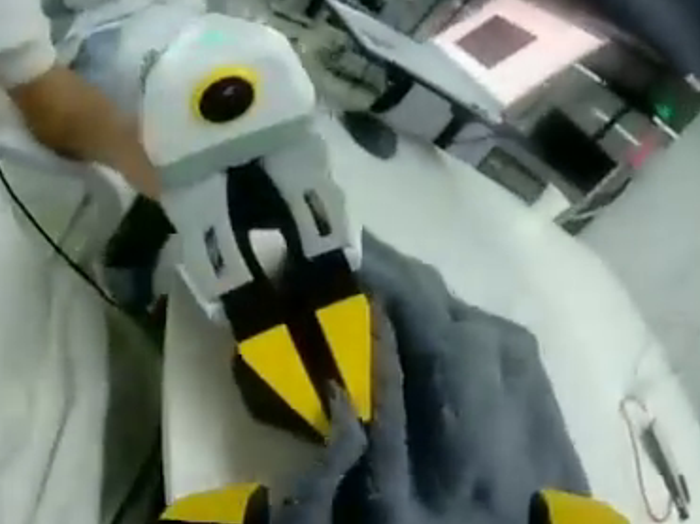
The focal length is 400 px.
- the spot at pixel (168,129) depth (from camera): 5.9 inches.
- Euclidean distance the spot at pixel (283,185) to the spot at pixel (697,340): 109.9 inches.
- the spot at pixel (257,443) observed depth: 6.7 inches.
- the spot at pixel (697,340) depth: 70.8 inches.
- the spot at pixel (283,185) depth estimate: 7.2 inches.
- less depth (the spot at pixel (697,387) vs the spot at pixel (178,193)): The spot at pixel (178,193).
